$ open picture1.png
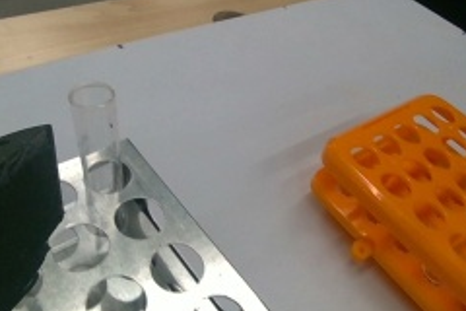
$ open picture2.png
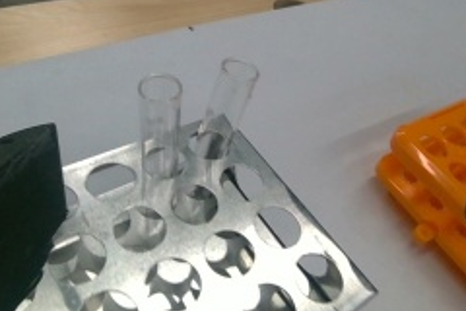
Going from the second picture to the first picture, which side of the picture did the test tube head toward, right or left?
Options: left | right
left
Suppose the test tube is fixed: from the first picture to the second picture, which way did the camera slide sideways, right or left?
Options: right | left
left
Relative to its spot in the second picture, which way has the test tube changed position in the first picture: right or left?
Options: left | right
left
